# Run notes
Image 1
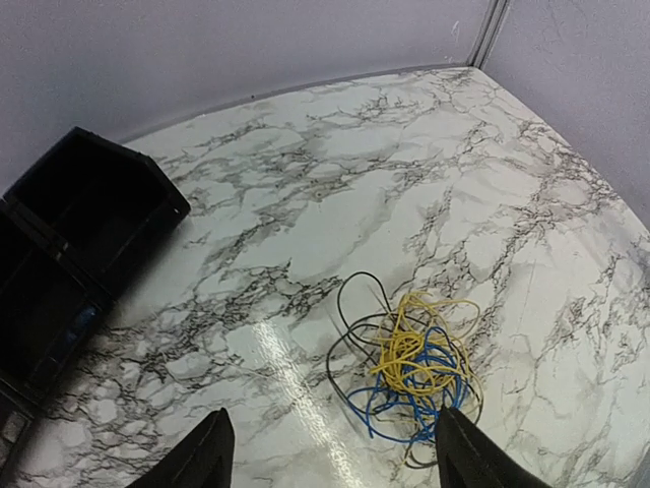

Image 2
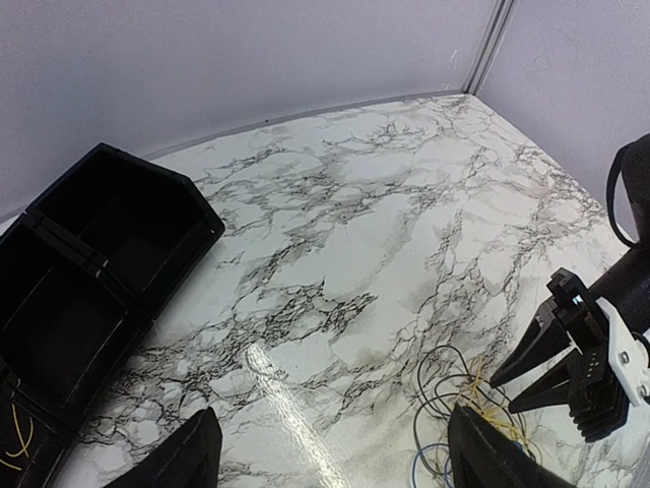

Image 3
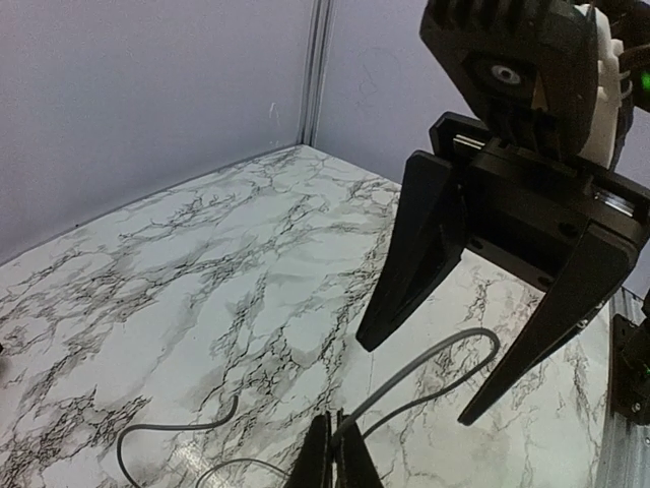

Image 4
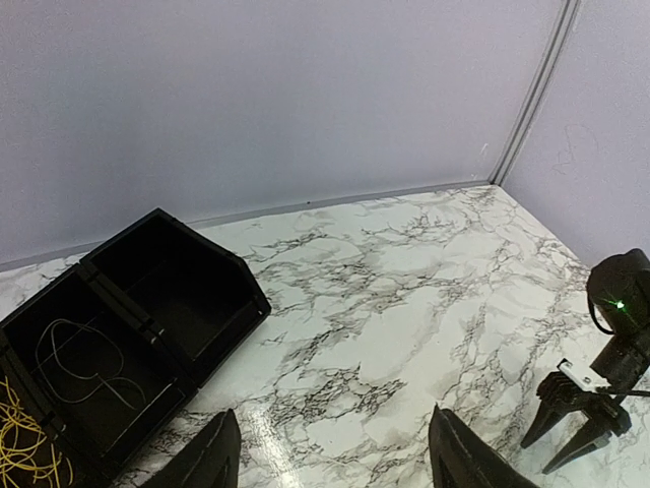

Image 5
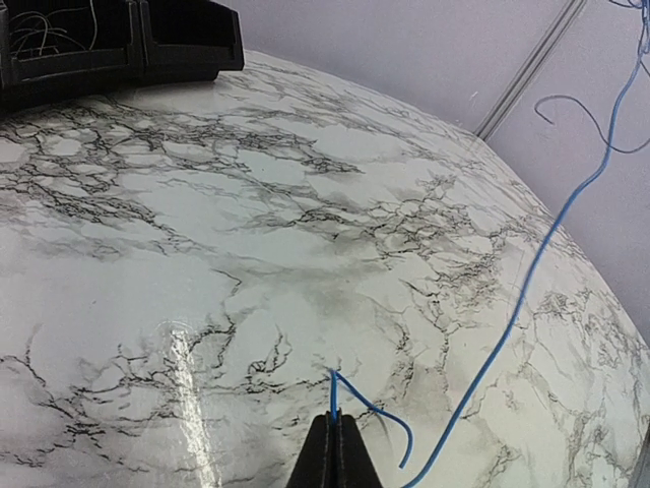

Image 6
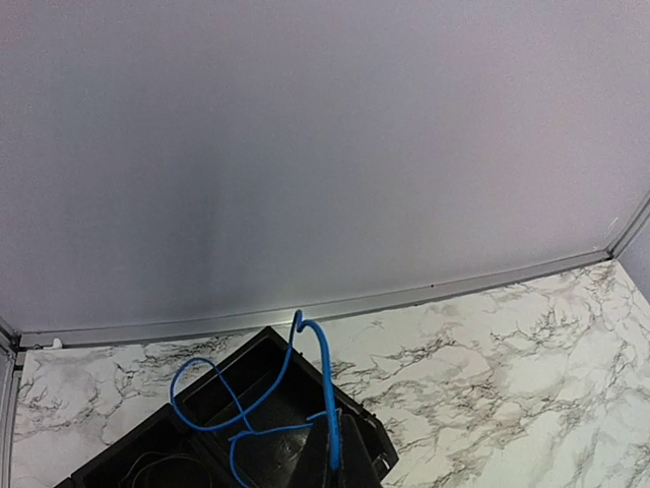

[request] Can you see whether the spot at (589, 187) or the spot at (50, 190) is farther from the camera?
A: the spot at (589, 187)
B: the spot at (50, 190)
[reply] A: the spot at (589, 187)
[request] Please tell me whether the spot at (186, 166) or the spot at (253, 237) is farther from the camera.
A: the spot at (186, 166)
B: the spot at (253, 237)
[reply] B: the spot at (253, 237)
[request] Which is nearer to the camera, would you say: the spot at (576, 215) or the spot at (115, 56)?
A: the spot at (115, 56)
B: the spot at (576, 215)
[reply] A: the spot at (115, 56)
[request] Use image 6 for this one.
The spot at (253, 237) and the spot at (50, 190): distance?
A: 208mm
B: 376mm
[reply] A: 208mm
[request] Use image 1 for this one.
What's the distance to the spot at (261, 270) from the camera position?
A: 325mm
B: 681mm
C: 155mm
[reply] A: 325mm
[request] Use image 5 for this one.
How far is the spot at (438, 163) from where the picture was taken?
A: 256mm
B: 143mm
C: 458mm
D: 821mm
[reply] C: 458mm
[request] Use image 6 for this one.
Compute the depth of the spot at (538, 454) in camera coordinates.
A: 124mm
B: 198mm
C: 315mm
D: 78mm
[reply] C: 315mm
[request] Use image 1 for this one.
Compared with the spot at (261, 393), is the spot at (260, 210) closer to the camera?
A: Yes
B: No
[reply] B: No
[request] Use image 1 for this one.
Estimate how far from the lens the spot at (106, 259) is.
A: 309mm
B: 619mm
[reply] A: 309mm
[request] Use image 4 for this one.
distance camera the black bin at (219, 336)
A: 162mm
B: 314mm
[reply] B: 314mm
